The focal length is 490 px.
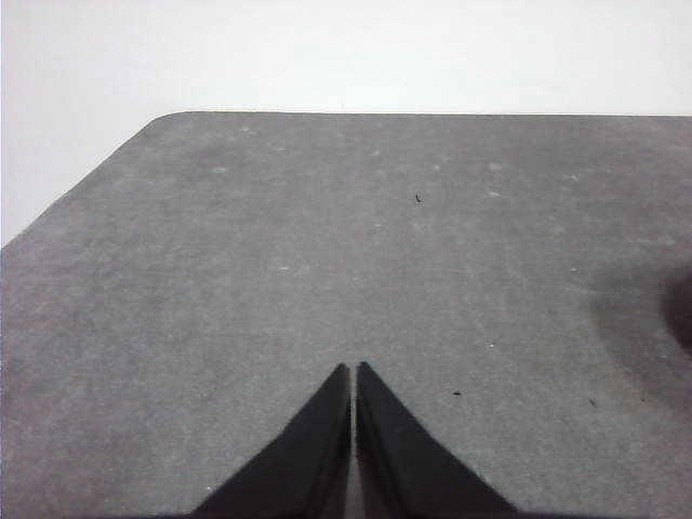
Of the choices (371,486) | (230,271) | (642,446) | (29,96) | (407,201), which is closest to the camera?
(371,486)

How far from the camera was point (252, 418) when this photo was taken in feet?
0.833

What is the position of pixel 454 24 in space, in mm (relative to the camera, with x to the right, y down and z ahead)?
(130, -307, 641)

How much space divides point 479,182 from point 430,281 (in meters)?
0.193

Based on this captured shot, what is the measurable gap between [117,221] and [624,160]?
1.762ft

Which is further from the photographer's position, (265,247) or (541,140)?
(541,140)

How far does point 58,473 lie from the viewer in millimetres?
227

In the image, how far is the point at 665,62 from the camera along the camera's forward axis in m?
0.669

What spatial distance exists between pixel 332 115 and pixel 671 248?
1.507ft

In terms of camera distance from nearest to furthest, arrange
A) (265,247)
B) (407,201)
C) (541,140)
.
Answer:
(265,247), (407,201), (541,140)

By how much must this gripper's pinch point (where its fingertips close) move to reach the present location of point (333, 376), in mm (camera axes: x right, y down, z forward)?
(-6, -3, -11)

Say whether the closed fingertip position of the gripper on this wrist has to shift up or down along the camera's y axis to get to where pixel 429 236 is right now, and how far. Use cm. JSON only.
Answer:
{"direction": "up", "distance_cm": 5.0}

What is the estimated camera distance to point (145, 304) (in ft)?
1.090

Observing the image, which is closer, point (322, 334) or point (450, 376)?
point (450, 376)

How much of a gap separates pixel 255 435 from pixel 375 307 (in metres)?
0.121

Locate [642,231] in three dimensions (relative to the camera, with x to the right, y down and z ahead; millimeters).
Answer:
(248, -24, 425)

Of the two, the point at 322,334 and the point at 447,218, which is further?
the point at 447,218

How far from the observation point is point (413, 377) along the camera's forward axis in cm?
27.9

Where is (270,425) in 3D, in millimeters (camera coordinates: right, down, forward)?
(-42, 84, 251)

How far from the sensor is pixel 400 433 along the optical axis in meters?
0.087

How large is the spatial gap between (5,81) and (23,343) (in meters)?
0.540

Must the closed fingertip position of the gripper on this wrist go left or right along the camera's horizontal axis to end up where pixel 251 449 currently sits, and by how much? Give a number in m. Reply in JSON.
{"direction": "left", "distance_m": 0.051}

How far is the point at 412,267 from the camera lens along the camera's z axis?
0.375m

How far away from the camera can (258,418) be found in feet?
0.833

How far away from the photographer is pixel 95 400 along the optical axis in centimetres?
26.3

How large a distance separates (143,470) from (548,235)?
0.345m

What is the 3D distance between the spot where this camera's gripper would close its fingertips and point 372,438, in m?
0.034
